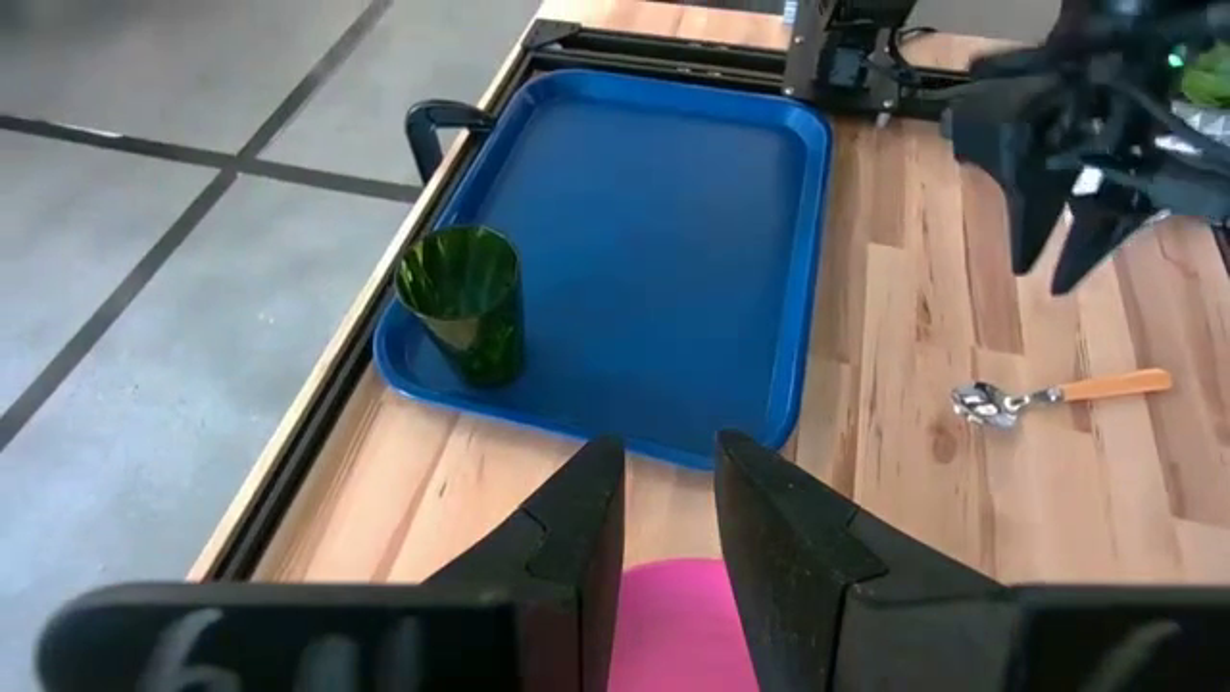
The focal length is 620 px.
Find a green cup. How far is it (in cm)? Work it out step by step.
Pixel: (458, 270)
Edge pixels: (454, 227), (465, 380)
Size in the image = √((465 − 454)² + (380 − 227)²) = 153 px
Actual size ≈ 12.0 cm
Distance from the camera = focal length × actual size / size in the image = 620 × 12.0 / 153 = 48.6 cm
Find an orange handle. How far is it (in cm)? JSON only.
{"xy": [1146, 381], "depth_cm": 50.2}
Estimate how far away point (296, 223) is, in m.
1.85
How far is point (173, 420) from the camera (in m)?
1.49
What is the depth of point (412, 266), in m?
0.46
